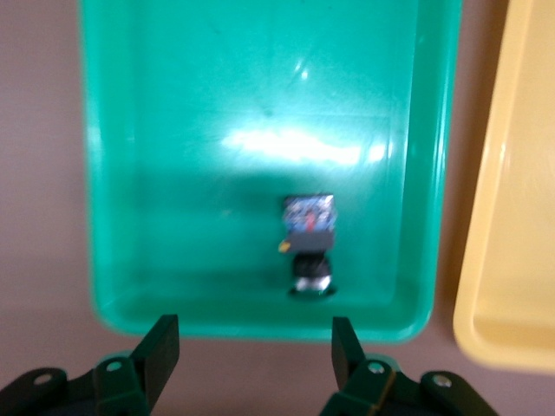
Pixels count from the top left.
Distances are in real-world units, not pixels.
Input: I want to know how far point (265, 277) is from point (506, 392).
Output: I'd say 22.4cm.
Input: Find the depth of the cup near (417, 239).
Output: No cup in view, so I can't say.
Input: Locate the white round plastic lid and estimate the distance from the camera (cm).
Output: I can't tell, because I don't see any white round plastic lid.
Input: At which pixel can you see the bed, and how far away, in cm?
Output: This photo doesn't show any bed.
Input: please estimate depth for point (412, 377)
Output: Maybe 27.8cm.
